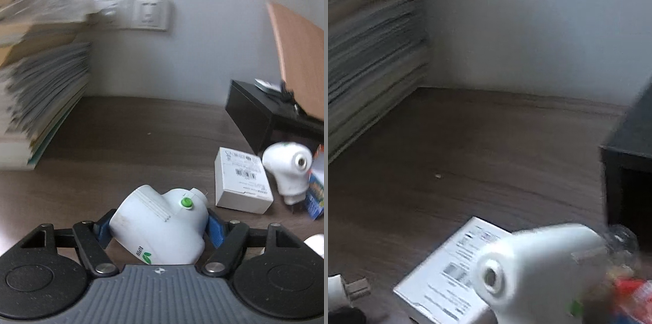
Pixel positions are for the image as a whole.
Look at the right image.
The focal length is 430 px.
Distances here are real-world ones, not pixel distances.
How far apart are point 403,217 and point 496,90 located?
0.827 ft

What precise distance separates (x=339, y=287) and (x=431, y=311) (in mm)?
64

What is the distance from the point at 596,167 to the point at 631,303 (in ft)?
0.529

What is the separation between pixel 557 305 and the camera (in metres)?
0.183

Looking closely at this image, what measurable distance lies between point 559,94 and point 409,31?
21.3 cm

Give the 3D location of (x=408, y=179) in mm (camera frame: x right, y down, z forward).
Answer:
(-76, 14, 402)

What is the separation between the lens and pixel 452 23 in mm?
535

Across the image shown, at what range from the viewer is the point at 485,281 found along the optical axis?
0.190m

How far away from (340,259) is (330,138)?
17.7cm

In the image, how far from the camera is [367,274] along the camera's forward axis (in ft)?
1.002

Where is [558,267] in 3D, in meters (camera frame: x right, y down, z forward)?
(0.030, 0.046, 0.186)

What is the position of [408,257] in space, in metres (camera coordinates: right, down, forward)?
(-0.061, 0.068, 0.311)

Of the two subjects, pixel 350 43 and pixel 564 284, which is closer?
pixel 564 284

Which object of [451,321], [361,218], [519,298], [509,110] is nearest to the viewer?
[519,298]

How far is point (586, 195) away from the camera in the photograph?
32.8 centimetres

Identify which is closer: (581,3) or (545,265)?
(545,265)

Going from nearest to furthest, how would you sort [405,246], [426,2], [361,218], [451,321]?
[451,321]
[405,246]
[361,218]
[426,2]

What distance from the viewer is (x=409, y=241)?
1.069ft

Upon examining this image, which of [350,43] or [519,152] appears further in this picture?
[350,43]

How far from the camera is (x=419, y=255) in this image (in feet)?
1.017

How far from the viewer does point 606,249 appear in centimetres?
20.6

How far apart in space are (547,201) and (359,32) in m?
0.297

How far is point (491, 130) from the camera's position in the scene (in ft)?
1.473
